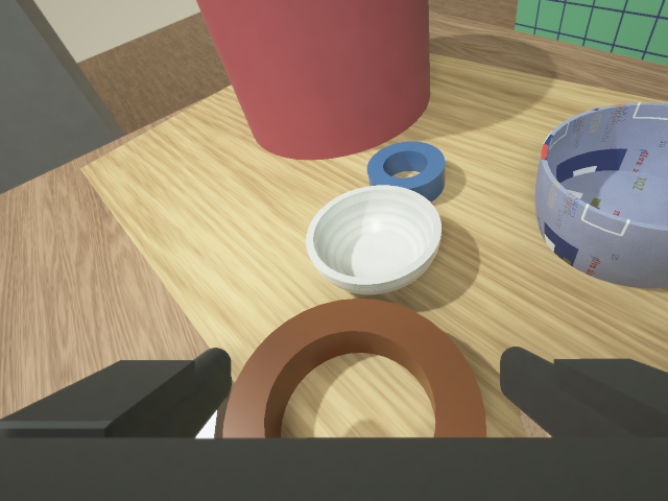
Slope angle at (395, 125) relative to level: 89°
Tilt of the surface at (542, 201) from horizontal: 86°
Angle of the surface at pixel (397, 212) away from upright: 30°
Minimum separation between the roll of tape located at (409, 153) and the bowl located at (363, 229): 9mm
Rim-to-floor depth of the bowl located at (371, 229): 26mm
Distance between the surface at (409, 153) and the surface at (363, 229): 74mm
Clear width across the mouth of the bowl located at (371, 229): 72mm
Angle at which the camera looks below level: 47°
